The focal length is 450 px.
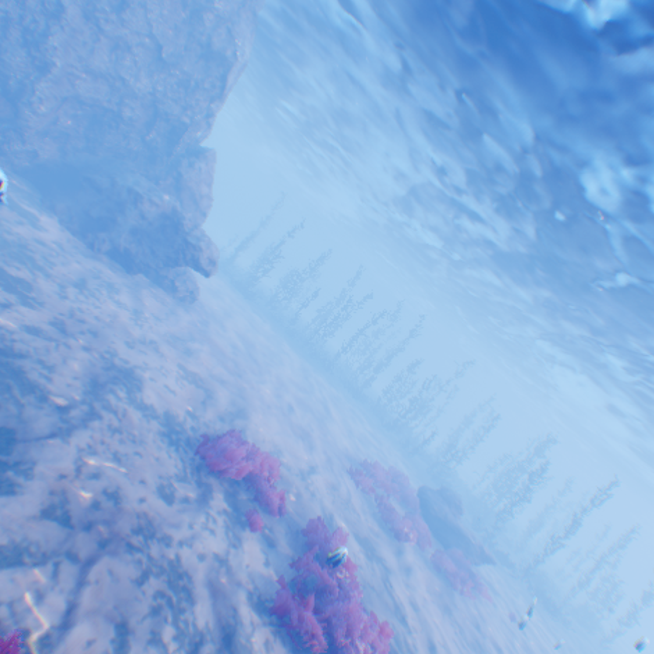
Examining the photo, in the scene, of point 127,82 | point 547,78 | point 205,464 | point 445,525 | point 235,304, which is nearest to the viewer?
point 205,464

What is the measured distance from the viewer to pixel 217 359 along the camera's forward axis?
17.2 m

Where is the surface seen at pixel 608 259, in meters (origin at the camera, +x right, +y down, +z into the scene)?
(10.46, -2.51, 15.93)

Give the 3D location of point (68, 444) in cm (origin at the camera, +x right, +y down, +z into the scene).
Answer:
(-431, 195, 777)

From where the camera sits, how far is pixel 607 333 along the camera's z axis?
21583 millimetres

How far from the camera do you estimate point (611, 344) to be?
73.3 feet

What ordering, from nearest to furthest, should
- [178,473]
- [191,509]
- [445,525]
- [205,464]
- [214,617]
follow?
[214,617] < [191,509] < [178,473] < [205,464] < [445,525]

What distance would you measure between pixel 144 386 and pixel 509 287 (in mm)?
23083

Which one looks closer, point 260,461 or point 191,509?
point 191,509

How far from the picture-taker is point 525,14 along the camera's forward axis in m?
9.98

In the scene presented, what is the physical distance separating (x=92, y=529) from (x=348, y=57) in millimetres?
19293

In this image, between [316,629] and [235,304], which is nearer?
[316,629]

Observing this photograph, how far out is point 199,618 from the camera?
22.3ft

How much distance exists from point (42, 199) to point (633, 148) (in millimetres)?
19354

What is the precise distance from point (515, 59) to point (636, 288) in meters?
9.90

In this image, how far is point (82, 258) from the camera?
1516 cm

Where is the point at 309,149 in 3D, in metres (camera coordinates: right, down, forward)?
(-1.45, -15.67, 38.67)

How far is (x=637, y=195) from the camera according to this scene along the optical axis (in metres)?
12.0

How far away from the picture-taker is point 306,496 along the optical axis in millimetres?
13211

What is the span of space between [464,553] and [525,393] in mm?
44171

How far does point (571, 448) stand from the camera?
70.1m

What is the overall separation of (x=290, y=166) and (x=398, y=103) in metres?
37.8

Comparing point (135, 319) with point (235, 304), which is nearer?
point (135, 319)
